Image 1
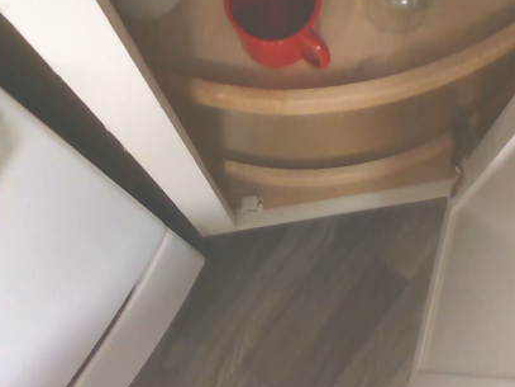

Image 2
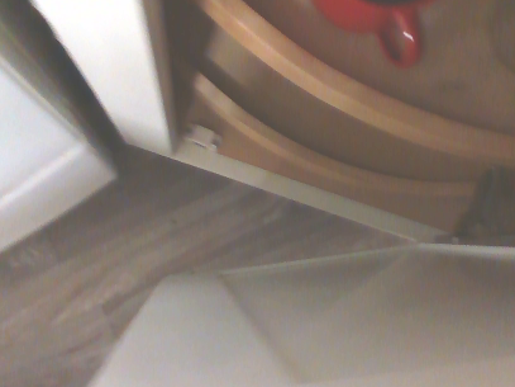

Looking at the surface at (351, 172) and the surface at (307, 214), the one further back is the surface at (307, 214).
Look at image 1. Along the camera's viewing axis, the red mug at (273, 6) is 76 centimetres out.
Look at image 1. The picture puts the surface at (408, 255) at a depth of 115 centimetres.
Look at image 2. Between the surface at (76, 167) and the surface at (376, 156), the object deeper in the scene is the surface at (376, 156).
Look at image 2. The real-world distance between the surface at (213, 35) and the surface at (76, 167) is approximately 22 centimetres.
